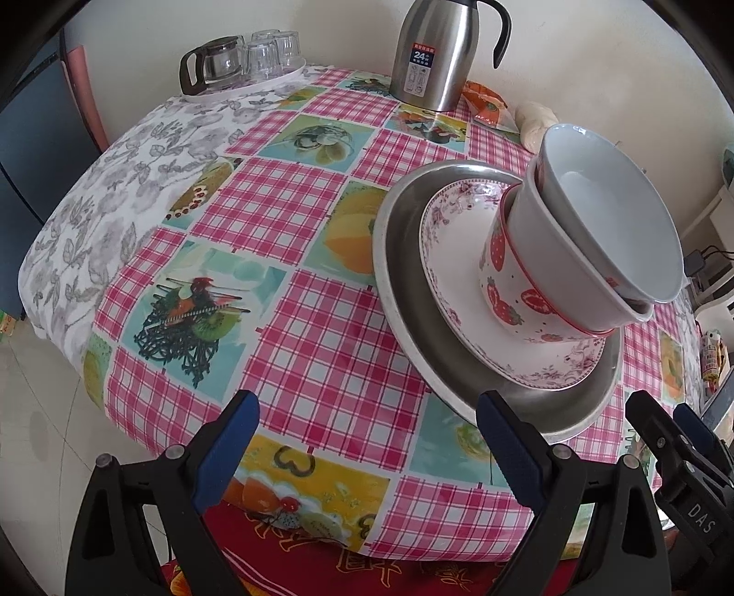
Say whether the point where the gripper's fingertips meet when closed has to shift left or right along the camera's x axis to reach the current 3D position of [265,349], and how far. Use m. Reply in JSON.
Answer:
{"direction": "left", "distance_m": 0.072}

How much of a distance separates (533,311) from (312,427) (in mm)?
153

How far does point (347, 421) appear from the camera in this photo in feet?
0.59

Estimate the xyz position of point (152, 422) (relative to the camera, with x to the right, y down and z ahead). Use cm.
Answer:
(-16.3, 8.1, 15.8)

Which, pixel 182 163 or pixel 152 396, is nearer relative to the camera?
pixel 152 396

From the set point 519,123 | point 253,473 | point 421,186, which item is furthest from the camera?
point 519,123

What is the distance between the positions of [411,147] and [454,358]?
0.959 feet

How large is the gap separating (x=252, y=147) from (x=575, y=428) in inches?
16.75

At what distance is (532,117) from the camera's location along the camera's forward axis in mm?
322

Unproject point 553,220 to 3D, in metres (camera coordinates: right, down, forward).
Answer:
(0.081, -0.041, 0.097)

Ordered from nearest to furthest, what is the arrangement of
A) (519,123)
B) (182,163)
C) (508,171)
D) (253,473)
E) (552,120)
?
1. (253,473)
2. (508,171)
3. (182,163)
4. (552,120)
5. (519,123)

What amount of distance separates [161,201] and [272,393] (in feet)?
0.85

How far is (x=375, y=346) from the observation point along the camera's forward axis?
0.20 m

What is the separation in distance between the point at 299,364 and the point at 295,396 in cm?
2.3

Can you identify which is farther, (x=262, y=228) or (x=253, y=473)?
(x=262, y=228)

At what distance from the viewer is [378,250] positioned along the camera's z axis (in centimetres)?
16.4

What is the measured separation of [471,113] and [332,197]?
1.191ft

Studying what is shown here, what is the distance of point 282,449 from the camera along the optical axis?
0.544 ft

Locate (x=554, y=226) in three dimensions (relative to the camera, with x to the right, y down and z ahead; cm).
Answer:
(8.0, -3.8, 9.6)

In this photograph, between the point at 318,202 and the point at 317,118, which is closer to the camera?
the point at 318,202

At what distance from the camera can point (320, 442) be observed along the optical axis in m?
0.17

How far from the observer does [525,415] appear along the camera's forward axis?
14.8 centimetres

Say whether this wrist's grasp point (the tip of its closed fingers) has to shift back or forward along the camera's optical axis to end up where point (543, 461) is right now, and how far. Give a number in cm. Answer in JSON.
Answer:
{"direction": "back", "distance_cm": 6.9}

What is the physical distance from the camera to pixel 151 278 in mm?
202

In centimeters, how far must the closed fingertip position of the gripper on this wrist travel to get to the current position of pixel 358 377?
6.4

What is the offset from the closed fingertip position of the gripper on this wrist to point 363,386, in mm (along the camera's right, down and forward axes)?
(-2, 14, 61)

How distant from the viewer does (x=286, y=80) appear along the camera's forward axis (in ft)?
1.26
